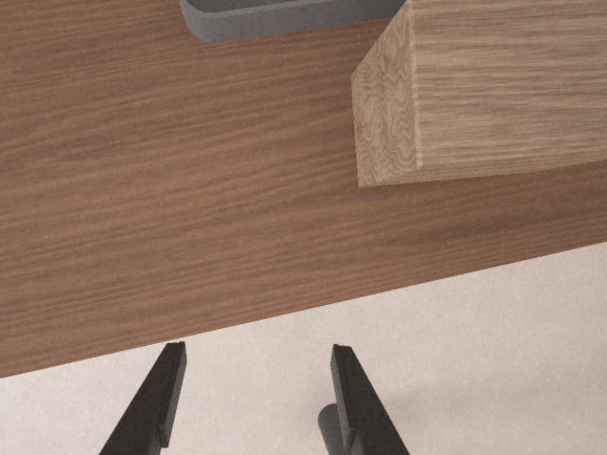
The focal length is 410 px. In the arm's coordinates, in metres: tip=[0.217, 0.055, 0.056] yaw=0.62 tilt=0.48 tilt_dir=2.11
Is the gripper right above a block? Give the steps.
Block: at (481, 90)
Spot straight below the gripper: (255, 317)
Offset right in the image ≈ 0.069 m
Offset up in the image ≈ 0.093 m
Image right, in the arm's axes = (cos(yaw), sin(yaw)) = (cos(0.62), sin(0.62)) = (0.814, 0.581)
Image up, in the arm's axes = (-sin(yaw), cos(yaw)) = (-0.581, 0.814)
Move = offset right × image right + offset up × image up = 0.069 × (0.814, 0.581) + 0.093 × (-0.581, 0.814) = (0.002, 0.116) m
Target = tip + move = (0.217, 0.055) + (0.002, 0.116) = (0.219, 0.171) m
Distance to move = √(0.002² + 0.116²) = 0.116 m
Lined up (within 0.02 m)? 0.116 ≥ 0.02, so no
